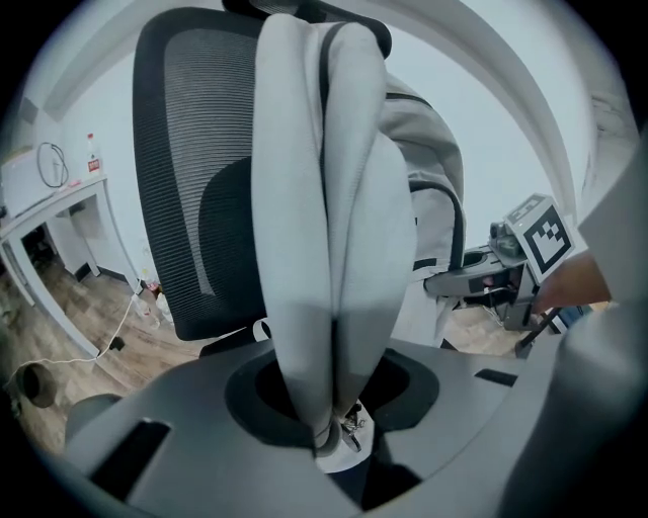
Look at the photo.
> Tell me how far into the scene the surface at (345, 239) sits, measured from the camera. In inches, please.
3 inches
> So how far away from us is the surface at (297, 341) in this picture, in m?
0.06 metres
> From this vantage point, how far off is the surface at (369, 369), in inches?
3 inches
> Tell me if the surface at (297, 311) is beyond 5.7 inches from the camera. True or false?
false
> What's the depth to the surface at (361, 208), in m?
0.07 metres
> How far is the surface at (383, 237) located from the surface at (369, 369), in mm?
70 millimetres
